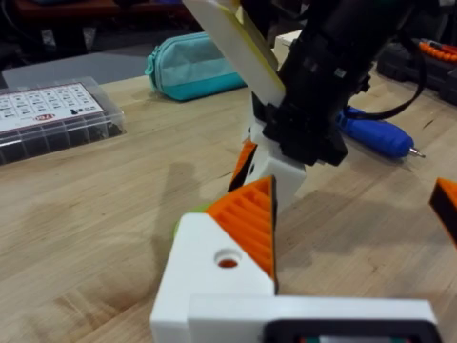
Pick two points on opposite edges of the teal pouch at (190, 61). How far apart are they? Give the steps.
Real size ≈ 9.9 cm
Edges: (184, 35), (199, 96)
Size in the image = √((199 − 184)² + (96 − 35)²) = 63 px
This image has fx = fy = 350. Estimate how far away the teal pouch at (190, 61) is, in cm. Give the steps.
Depth = focal length × real size ÷ size in the image = 350 × 9.9 ÷ 63 = 55.0 cm
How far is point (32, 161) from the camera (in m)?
0.419
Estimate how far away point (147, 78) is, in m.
0.636
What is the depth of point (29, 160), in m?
0.420
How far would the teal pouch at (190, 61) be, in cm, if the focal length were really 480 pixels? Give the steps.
Depth = focal length × real size ÷ size in the image = 480 × 9.9 ÷ 63 = 75.4 cm
